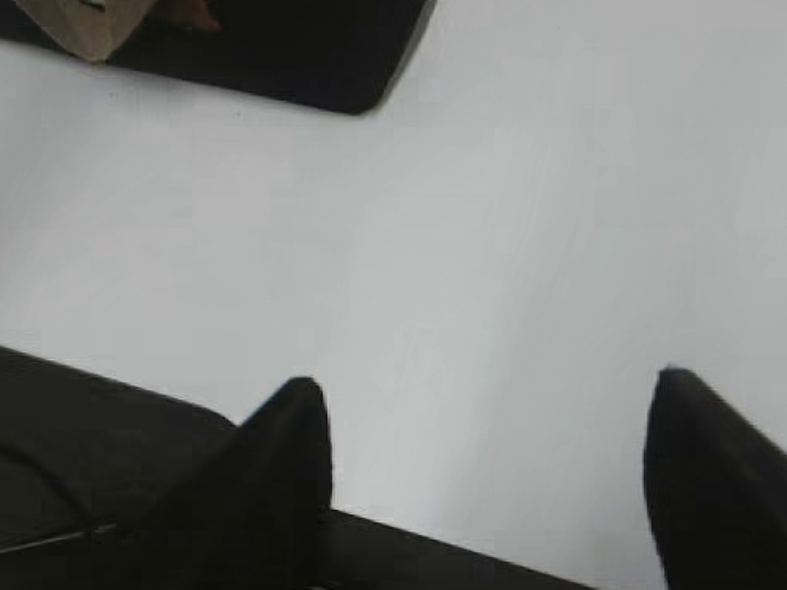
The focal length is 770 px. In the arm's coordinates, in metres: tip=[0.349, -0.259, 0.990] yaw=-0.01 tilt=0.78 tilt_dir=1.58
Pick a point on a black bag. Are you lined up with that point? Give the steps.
Black bag: at (306, 21)
Where the gripper would land if lowered straight down: (490, 513)
Gap right in the image ≈ -0.080 m
Gap up in the image ≈ 0.206 m
Image right, in the arm's axes = (cos(yaw), sin(yaw)) = (cos(-0.01), sin(-0.01)) = (1.000, -0.010)
Image up, in the arm's axes = (-sin(yaw), cos(yaw)) = (0.010, 1.000)
Move = gap right × image right + gap up × image up = -0.080 × (1.000, -0.010) + 0.206 × (0.010, 1.000) = (-0.078, 0.207) m
Goal = tip + move = (0.349, -0.259) + (-0.078, 0.207) = (0.271, -0.052) m
Length of the move = √((-0.078)² + 0.207²) = 0.221 m
Lined up (within 0.02 m)? 0.221 ≥ 0.02, so no
